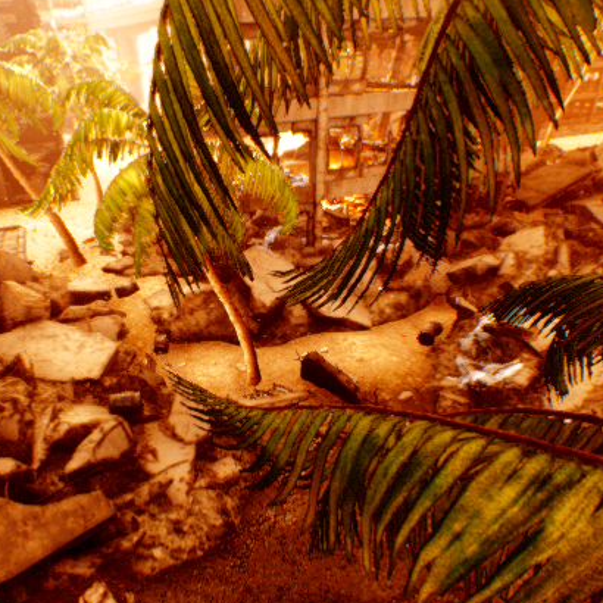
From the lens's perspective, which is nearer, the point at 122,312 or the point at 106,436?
the point at 106,436

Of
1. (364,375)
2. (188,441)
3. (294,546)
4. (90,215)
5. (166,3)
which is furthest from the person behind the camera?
(90,215)

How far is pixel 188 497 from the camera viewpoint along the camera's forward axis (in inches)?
402

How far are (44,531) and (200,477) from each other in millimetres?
3597

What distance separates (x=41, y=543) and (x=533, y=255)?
62.1ft

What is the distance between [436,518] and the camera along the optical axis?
241 centimetres

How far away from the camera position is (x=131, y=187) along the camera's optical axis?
32.6 feet

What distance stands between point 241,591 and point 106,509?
3.15 m

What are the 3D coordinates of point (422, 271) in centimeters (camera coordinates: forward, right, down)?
(1871, 443, -108)

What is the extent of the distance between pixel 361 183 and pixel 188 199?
18275mm

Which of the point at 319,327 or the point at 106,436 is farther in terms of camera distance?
the point at 319,327

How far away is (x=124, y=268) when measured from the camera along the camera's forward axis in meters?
20.4

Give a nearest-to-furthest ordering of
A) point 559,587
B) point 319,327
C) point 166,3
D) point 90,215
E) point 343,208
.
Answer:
point 559,587 < point 166,3 < point 319,327 < point 343,208 < point 90,215

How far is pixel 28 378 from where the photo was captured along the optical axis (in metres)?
12.0

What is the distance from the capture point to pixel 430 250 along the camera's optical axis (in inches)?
175

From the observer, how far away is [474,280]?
19.6 metres

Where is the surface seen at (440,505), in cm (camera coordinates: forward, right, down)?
(240, 68, 102)

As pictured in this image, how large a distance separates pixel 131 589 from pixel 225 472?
3262 mm

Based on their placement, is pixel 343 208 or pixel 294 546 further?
pixel 343 208

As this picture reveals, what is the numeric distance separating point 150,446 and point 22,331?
6742 mm

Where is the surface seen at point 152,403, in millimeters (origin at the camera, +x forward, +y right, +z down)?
(13183, -4417, 3011)

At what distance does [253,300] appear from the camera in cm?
1606

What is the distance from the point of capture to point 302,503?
1068 cm
